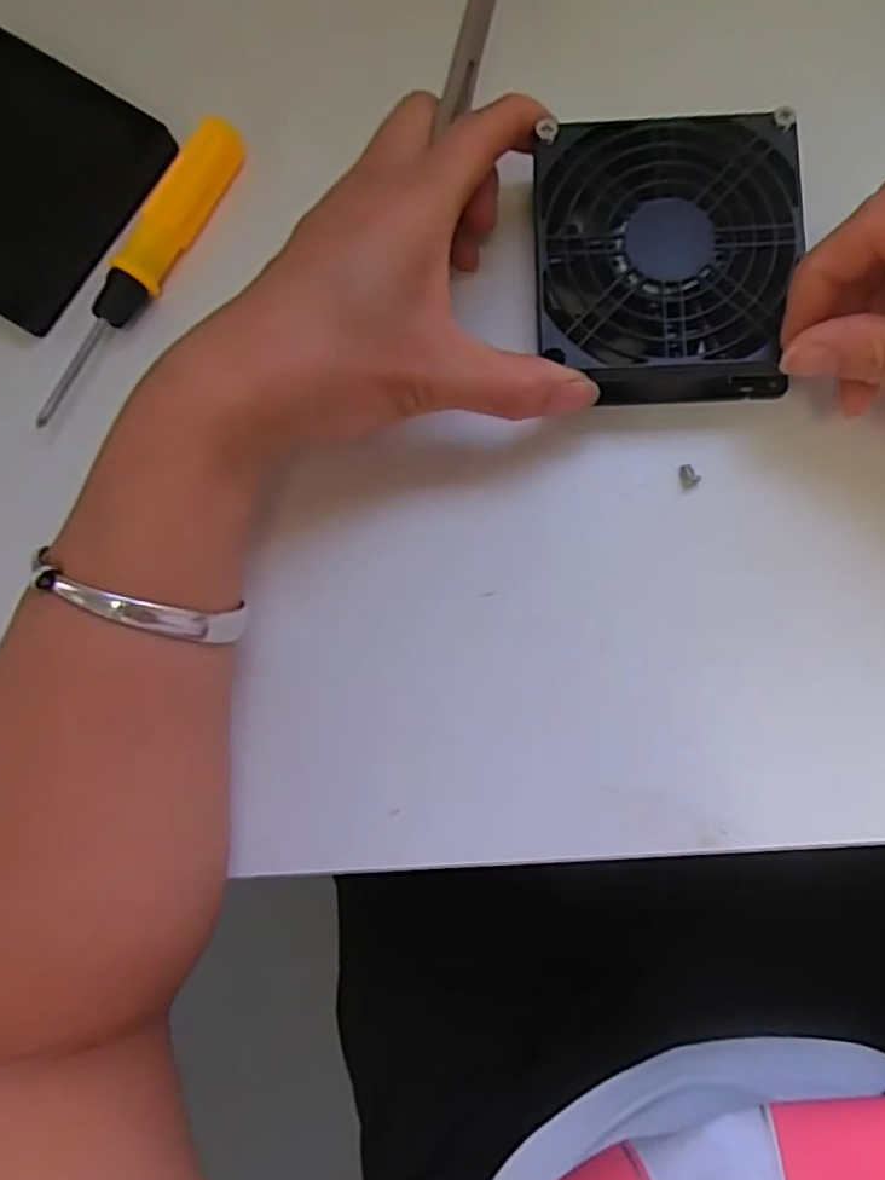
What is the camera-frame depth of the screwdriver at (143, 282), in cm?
27.1
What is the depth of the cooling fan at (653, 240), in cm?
25.7
